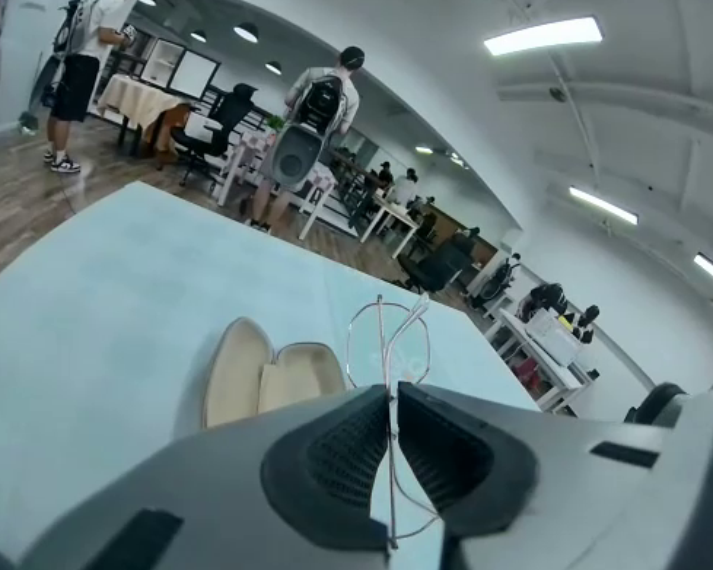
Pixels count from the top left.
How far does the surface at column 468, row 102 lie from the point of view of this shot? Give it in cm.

250.8 cm.

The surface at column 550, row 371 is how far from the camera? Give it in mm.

1166 mm.

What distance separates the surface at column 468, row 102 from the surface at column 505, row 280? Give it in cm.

324.9 cm.

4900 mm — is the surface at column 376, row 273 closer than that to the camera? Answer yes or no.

Yes.

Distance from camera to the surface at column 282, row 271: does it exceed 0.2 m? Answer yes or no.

Yes.

